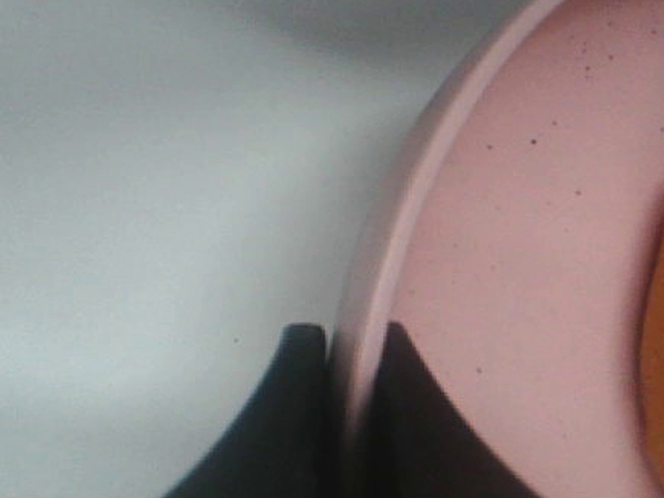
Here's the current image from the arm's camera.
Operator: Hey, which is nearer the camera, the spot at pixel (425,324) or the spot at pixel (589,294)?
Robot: spot at pixel (425,324)
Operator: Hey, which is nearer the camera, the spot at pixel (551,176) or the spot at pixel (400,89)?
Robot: spot at pixel (551,176)
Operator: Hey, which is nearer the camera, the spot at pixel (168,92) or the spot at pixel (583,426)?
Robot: spot at pixel (583,426)
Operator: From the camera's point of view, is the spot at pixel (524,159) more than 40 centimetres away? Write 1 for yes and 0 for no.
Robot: 0
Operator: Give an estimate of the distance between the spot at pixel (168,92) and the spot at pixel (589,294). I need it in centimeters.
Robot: 11.4
